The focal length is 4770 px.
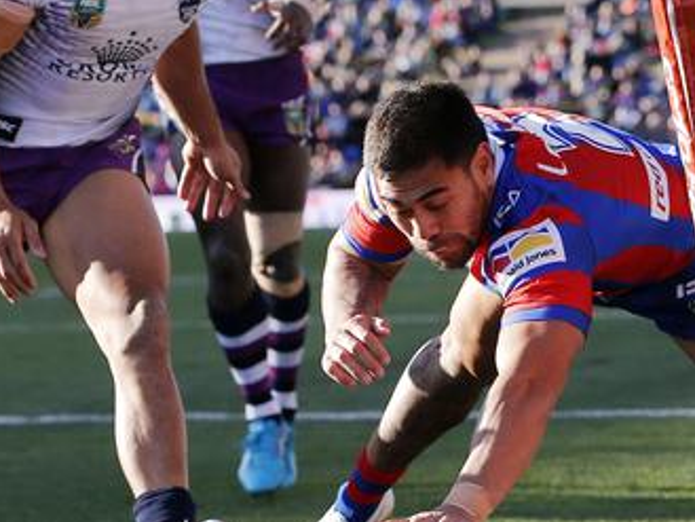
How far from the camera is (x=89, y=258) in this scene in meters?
12.6

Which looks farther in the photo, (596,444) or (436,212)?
(596,444)

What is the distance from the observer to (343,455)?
1947cm

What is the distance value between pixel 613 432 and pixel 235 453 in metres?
1.65

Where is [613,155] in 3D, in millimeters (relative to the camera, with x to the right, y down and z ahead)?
(616, -244, 11033)

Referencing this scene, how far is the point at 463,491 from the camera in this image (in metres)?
9.18

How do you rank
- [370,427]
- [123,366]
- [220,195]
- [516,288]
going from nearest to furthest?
[516,288]
[123,366]
[220,195]
[370,427]

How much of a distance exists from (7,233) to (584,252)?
2.23 metres

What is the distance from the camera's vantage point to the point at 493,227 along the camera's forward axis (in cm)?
1037

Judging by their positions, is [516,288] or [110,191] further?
[110,191]

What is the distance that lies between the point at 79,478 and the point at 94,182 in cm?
552

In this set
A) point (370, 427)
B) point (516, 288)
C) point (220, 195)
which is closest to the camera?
point (516, 288)

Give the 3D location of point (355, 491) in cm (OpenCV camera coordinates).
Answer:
(2, 61, 1259)

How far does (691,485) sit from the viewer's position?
16985mm

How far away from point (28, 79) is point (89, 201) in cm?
48

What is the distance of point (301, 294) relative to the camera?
62.0 feet

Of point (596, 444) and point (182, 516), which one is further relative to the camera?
point (596, 444)

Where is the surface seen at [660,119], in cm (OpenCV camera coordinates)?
(492, -223, 7502)

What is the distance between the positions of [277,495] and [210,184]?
3026mm

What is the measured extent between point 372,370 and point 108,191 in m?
3.05

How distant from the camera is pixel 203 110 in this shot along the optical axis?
14.1 m

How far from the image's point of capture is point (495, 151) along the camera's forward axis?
10.5 metres

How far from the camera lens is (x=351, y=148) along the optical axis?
239 feet
